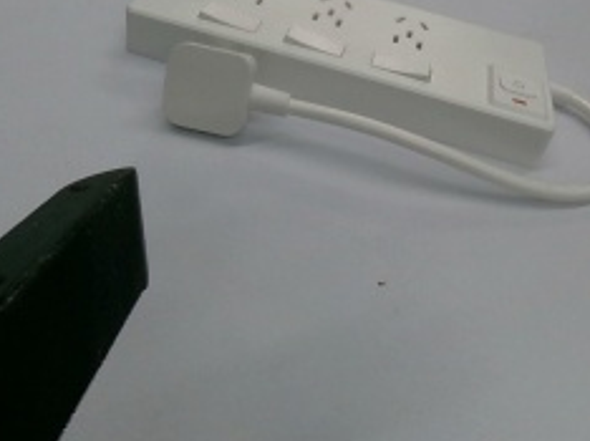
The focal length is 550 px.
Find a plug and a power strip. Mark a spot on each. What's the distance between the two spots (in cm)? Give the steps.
Plug: pixel (208, 89), depth ≈ 23.6 cm
Power strip: pixel (341, 56), depth ≈ 26.5 cm
Gap in the image plane ≈ 6.2 cm
Depth gap = 26.5 - 23.6 = 2.9 cm
Total distance = √(gap in the image plane² + depth gap²) = √(6.2² + 2.9²) = 6.8 cm
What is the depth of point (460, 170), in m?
0.239
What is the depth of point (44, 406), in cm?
6.9
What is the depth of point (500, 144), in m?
0.263
